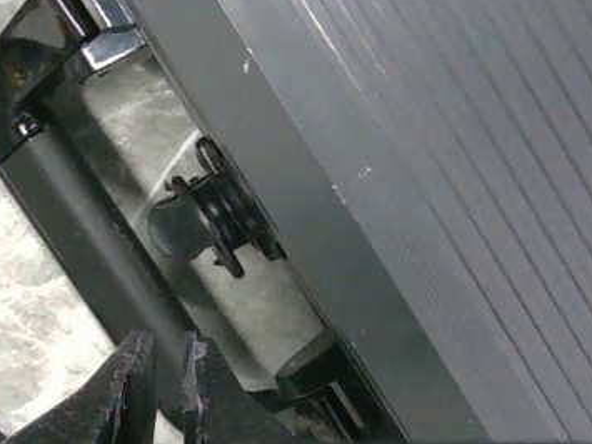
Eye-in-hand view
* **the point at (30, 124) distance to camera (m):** 0.19
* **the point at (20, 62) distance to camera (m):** 0.18
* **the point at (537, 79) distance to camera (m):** 0.13
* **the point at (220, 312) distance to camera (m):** 0.22
